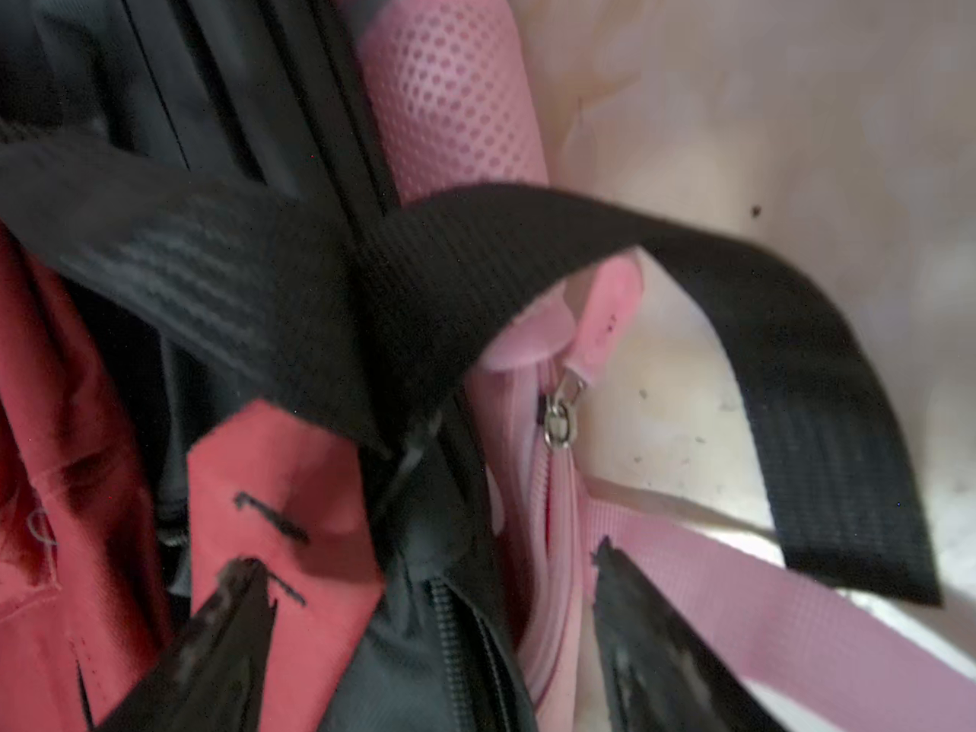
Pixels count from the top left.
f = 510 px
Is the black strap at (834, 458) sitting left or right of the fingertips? right
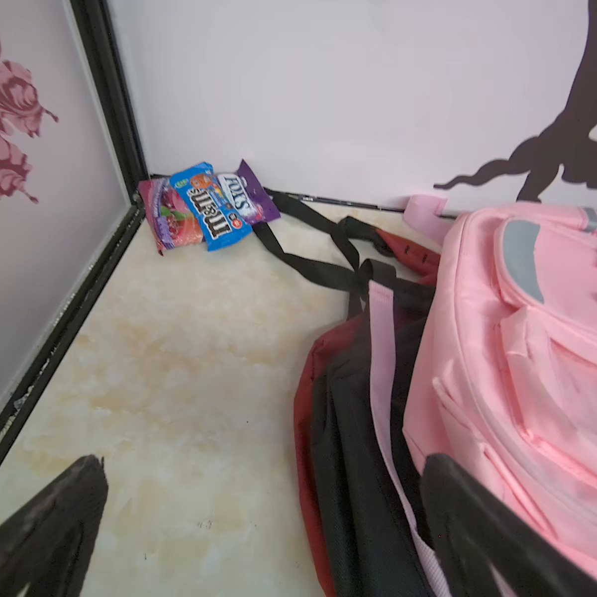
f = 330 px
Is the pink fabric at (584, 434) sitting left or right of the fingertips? right
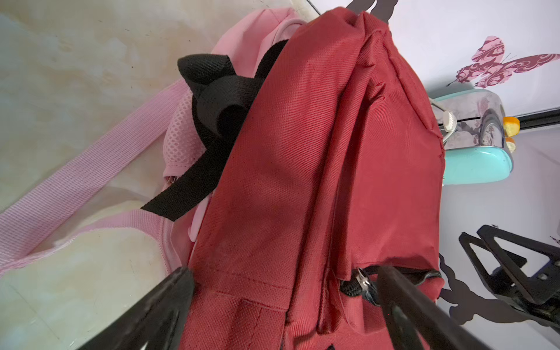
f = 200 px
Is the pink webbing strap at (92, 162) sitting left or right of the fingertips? left
